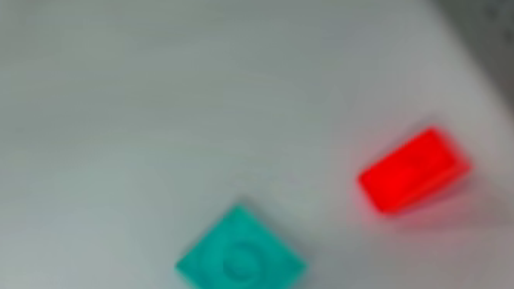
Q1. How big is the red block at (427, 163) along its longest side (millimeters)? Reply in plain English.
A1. Measured along its longest side, the red block at (427, 163) is about 32 millimeters.

